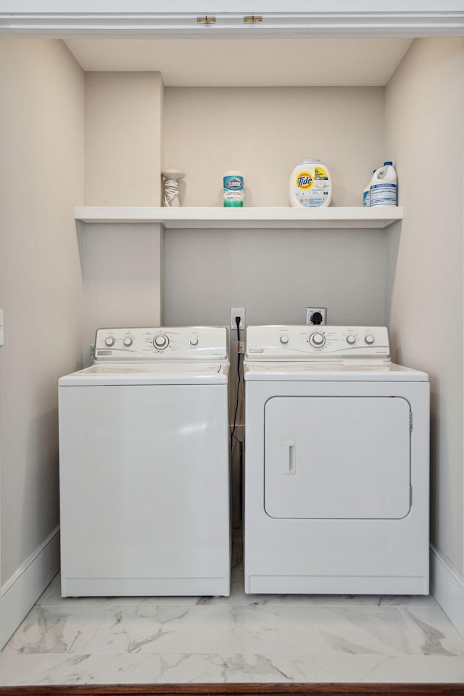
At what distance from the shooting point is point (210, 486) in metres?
1.82

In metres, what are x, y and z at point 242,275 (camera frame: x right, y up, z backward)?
(0.06, 0.39, -2.70)

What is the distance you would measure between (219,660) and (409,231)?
1.83 meters

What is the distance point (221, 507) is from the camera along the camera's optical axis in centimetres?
182

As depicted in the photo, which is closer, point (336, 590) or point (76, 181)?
point (336, 590)

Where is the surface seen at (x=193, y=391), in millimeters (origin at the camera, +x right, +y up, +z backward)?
(-139, -157, -1814)

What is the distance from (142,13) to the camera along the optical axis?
1407 millimetres

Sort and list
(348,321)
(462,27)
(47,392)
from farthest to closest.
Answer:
(348,321), (47,392), (462,27)

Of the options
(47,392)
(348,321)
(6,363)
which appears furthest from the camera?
(348,321)

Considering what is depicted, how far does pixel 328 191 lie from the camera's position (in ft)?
8.15

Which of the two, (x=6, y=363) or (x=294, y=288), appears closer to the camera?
(x=6, y=363)

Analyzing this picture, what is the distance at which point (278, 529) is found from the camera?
1846 millimetres

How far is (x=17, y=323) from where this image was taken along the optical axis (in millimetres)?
1783

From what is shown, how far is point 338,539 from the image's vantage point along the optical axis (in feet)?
6.05

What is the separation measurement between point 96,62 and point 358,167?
140 centimetres

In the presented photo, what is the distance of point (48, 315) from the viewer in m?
2.07

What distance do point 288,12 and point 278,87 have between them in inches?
52.2

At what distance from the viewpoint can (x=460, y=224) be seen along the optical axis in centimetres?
175

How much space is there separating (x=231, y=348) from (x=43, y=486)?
1152 mm

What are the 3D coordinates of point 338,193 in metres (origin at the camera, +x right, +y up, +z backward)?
(0.56, 0.82, -2.69)

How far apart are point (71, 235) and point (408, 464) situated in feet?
5.77

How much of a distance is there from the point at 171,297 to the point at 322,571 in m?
1.54

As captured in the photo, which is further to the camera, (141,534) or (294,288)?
(294,288)
